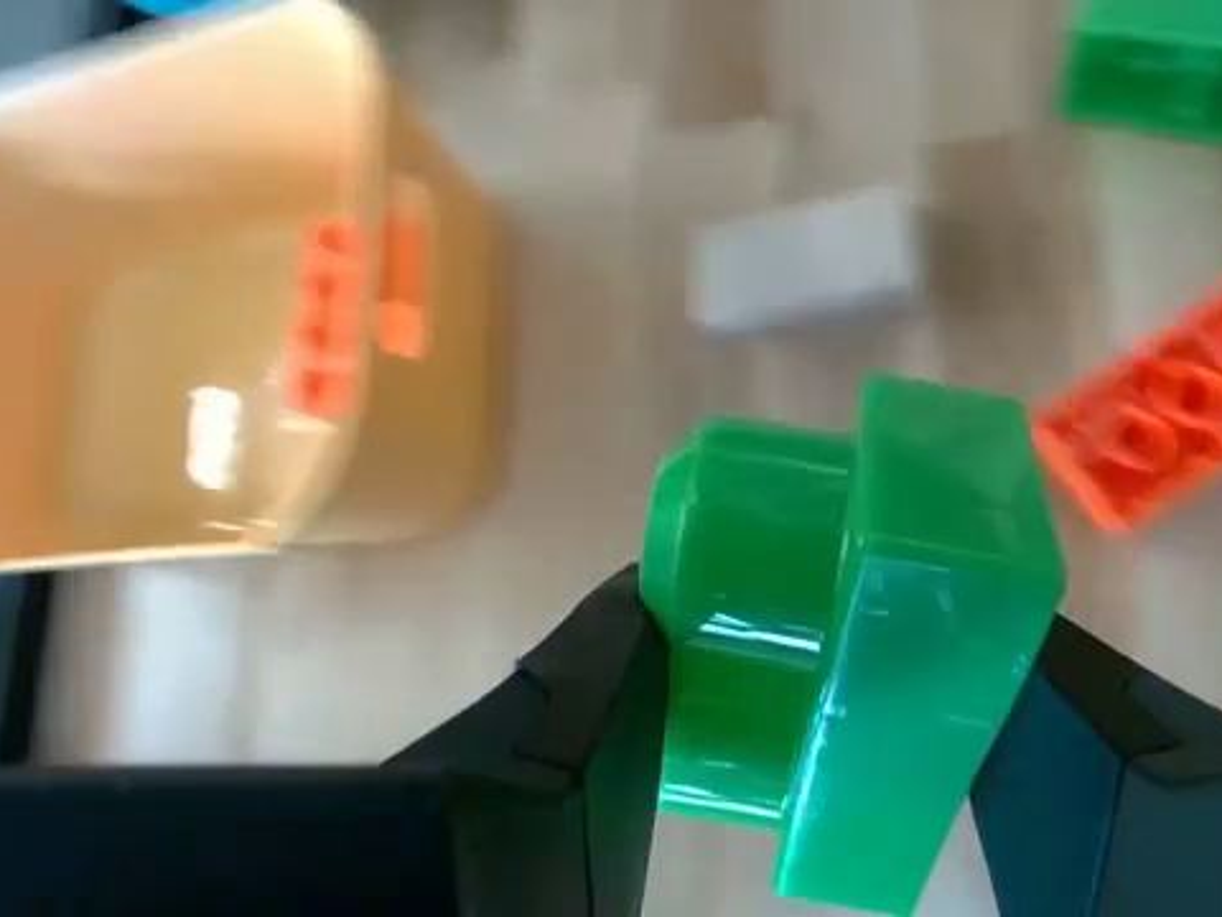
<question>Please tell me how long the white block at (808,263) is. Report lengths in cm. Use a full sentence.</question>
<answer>The longest side of the white block at (808,263) is approximately 6.2 centimetres.</answer>
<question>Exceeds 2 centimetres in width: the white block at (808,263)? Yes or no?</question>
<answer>Yes.</answer>
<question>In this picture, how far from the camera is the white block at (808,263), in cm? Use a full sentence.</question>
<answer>The depth at the white block at (808,263) is 22.3 centimetres.</answer>
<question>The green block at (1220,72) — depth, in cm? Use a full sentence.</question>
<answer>The distance between the camera and the green block at (1220,72) comes out to 19.2 centimetres.</answer>
